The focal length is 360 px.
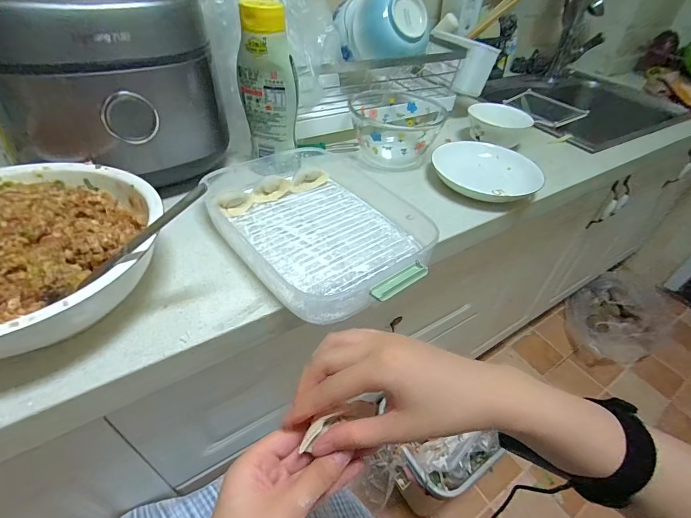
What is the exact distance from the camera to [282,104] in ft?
1.642

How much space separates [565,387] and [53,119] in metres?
1.572

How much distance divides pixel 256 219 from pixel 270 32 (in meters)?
0.225

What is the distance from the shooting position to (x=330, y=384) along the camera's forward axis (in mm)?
223

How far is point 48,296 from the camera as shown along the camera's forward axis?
330mm

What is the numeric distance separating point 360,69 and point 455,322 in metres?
0.559

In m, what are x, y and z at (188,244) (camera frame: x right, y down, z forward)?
(-0.189, -0.017, 0.448)

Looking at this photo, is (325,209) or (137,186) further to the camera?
(325,209)

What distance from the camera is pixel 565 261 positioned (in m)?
0.989

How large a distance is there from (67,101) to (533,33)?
4.130 ft

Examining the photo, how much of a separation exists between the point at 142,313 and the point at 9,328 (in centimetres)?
11.3

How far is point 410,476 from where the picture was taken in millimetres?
704

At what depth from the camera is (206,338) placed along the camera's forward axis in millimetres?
354

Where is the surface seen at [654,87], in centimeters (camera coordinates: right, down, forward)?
(90.4, -50.2, 101.5)

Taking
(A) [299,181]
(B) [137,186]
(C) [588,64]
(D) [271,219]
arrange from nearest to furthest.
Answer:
(B) [137,186] < (D) [271,219] < (A) [299,181] < (C) [588,64]

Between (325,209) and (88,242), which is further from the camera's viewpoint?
(325,209)

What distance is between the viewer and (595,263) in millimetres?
1278

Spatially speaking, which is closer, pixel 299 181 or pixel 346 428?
pixel 346 428

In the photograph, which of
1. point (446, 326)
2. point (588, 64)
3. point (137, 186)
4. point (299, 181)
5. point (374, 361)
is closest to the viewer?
point (374, 361)

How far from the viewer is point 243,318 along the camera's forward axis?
1.223 ft

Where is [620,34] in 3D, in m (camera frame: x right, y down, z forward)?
(0.810, -0.659, 1.034)

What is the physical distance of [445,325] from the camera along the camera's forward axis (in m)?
0.797

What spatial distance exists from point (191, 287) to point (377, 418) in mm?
266
